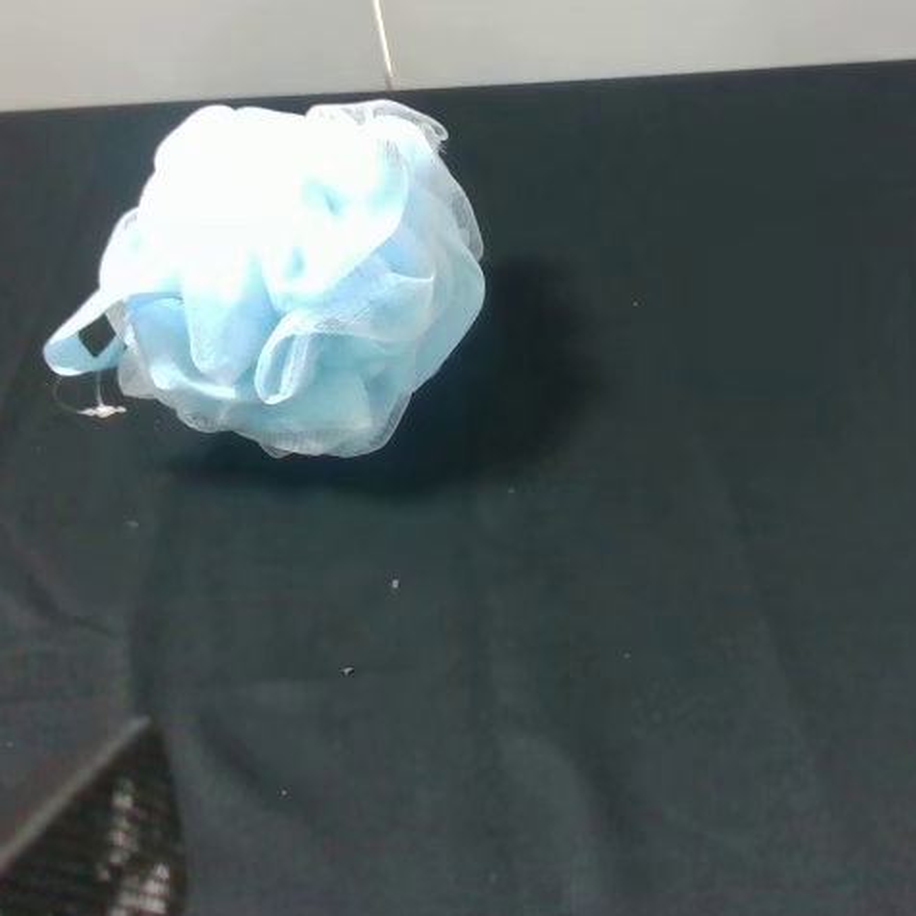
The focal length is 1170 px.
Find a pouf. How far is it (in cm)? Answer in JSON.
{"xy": [291, 276], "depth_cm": 41.0}
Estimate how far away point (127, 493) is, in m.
0.46
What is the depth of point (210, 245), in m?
0.41
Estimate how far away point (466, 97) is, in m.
0.63
